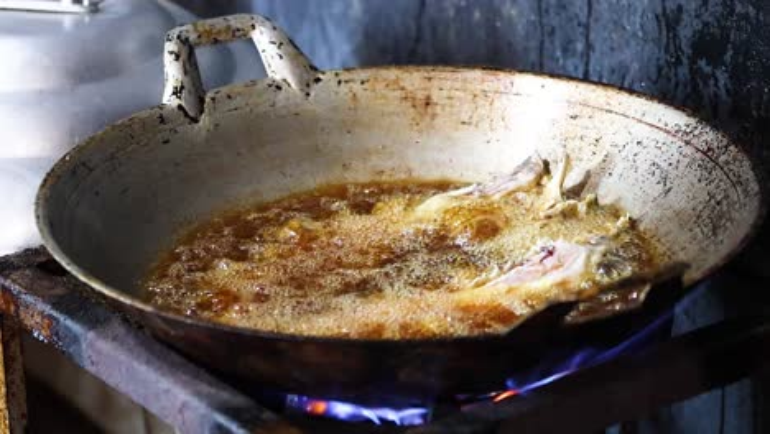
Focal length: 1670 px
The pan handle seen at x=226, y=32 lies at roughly forty-five inches from the camera.
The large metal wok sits forty-seven inches from the camera.
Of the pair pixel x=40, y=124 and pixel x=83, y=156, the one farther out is pixel x=40, y=124.
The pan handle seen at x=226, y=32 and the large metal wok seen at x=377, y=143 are five inches apart.
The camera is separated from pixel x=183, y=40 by forty-four inches.
